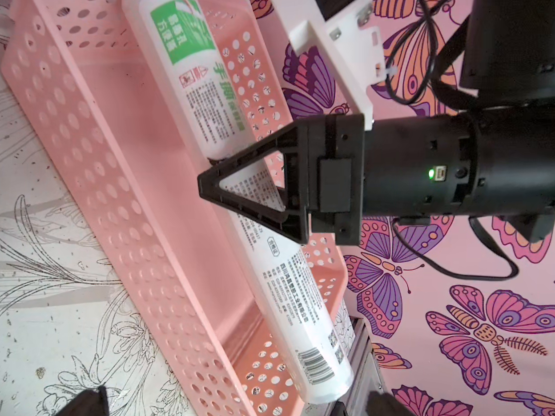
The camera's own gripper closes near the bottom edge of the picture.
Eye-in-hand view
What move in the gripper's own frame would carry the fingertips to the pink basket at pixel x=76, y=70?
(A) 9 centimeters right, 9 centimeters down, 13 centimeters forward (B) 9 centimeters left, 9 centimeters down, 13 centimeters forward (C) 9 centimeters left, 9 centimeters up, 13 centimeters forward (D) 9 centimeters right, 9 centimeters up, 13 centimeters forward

(C)

